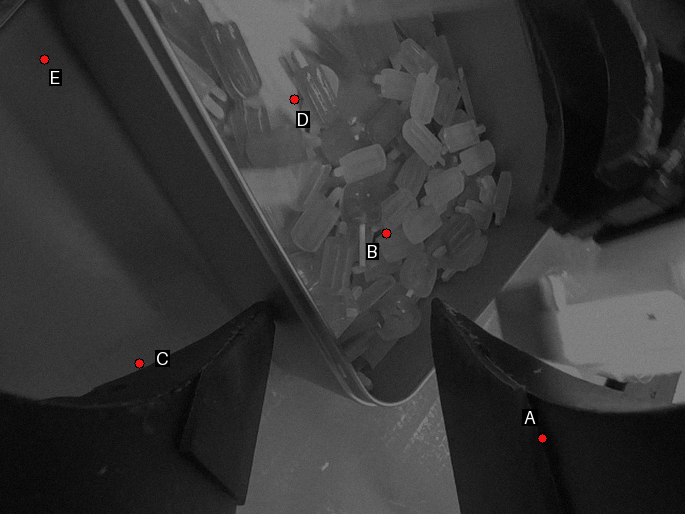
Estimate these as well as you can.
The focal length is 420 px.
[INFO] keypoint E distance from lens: 13.3 cm
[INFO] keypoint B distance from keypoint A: 15.3 cm
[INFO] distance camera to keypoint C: 15.0 cm
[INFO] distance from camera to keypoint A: 6.1 cm
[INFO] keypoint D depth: 18.2 cm
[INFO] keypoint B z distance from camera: 20.9 cm
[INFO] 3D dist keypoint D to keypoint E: 8.9 cm
